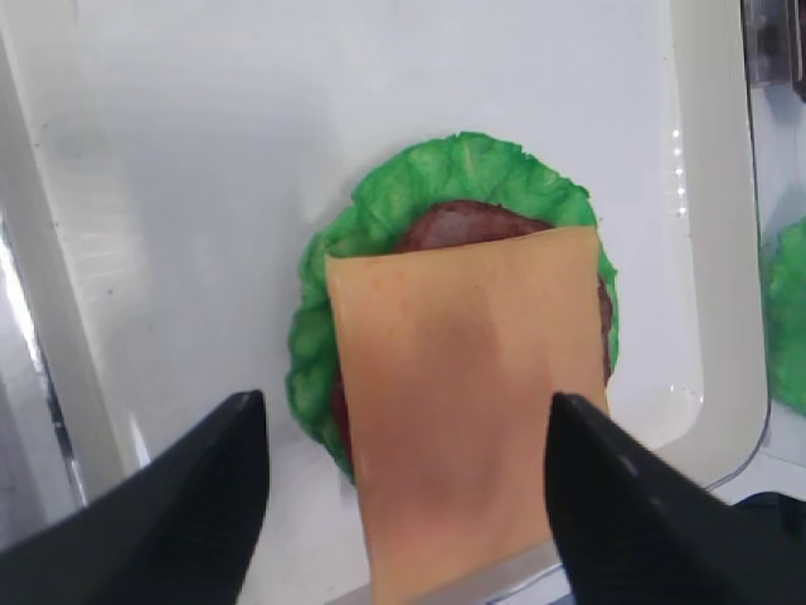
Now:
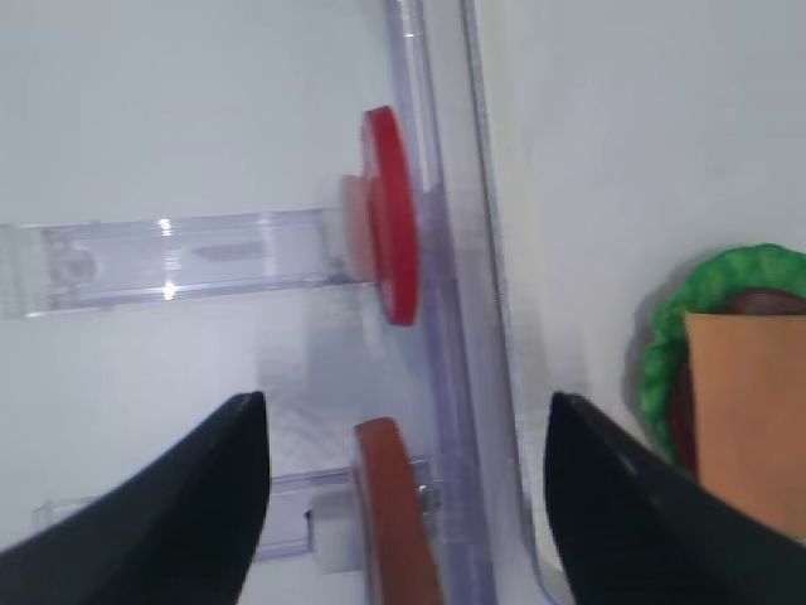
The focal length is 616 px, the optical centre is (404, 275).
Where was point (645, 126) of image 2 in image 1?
out of view
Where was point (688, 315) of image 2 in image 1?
[330, 264]
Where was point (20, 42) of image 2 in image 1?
out of view
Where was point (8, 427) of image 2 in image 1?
out of view
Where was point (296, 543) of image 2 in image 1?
out of view
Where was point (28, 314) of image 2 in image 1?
out of view
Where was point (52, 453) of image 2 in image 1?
out of view
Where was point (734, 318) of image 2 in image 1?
[403, 259]
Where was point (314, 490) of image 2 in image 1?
out of view
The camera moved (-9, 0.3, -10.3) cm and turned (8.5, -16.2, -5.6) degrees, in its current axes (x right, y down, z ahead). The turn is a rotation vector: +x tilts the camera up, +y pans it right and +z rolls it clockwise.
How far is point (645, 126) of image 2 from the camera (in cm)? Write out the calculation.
In image 1: out of view, so can't triangulate
Depth by eye ≈ 29.6 cm
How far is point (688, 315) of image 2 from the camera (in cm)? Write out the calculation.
In image 1: (330, 264)
Lens distortion: small
Without the rotation = (330, 264) rotated by (-8.5, 16.2, 5.6) degrees = (502, 358)
Shift in x = 502 - 688 = -186 px
Pixels from centre = 502 - 404 = 98 px
Depth = (focal length × move right - pixels from centre × move ahead) / shift = (616 × (-9) - 98 × (-10.3)) / (-186) = (-5544 - (-1009.4)) / (-186) = -4534.6 / (-186) = 24.4 cm
